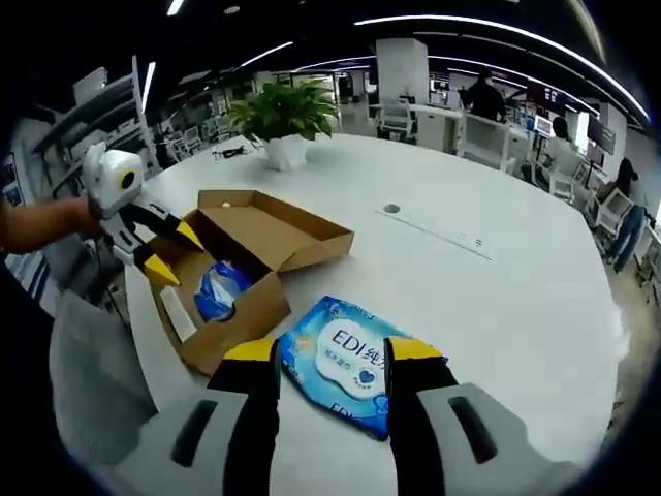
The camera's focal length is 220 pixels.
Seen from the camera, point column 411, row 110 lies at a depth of 252 cm.
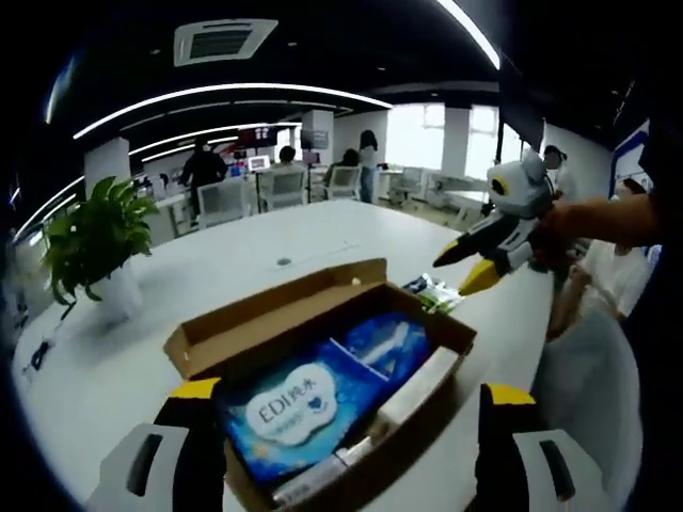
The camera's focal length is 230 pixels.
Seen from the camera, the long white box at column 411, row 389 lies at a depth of 20 cm.
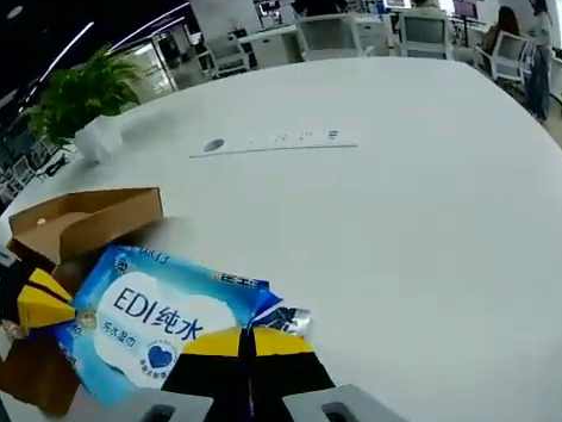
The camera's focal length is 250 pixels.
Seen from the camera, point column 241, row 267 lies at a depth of 23 cm.
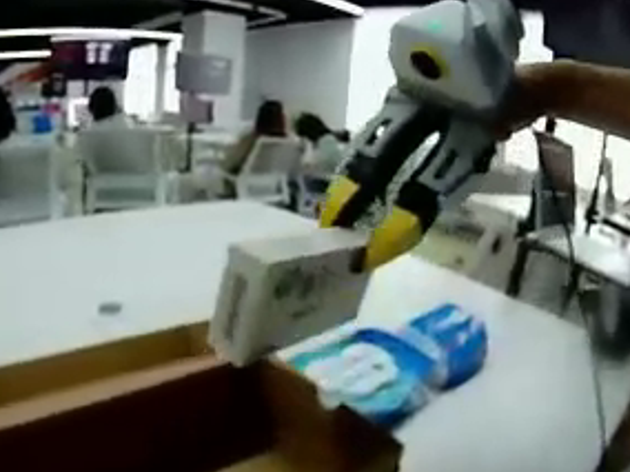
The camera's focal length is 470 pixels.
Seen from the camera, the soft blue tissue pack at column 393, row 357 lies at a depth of 52 cm.
